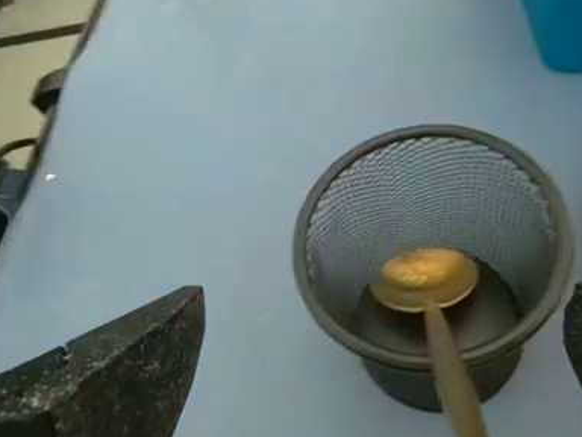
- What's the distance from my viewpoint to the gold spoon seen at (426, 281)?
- 21.5 cm.
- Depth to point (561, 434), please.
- 19.6 cm.
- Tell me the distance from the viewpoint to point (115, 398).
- 7.4 cm.
